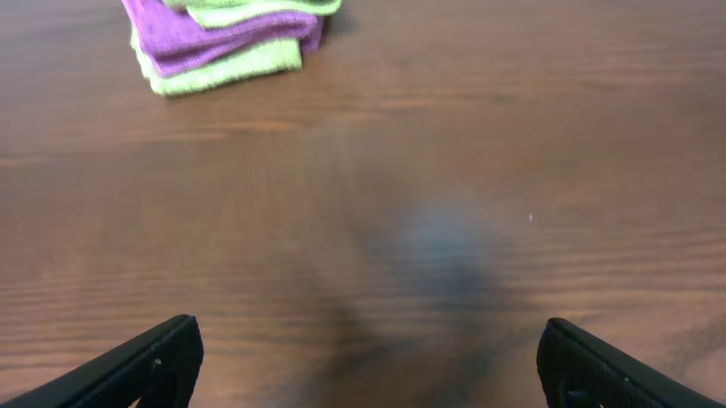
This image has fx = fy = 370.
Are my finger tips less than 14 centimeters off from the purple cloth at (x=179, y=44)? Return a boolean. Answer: false
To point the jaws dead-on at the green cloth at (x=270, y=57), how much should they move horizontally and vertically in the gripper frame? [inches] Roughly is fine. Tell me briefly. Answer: You'd move 3 inches left and 2 inches up.
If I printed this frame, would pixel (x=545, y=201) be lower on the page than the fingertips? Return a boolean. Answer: False.
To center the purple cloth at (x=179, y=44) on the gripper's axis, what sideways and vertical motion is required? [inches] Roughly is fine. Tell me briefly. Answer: Go 6 inches left and 2 inches up.
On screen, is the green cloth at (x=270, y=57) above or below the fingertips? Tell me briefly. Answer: The green cloth at (x=270, y=57) appears above the fingertips in the picture.
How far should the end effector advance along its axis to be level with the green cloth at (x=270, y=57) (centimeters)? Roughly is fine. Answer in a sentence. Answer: The along-axis distance from the fingertips to the green cloth at (x=270, y=57) works out to 29 centimeters.
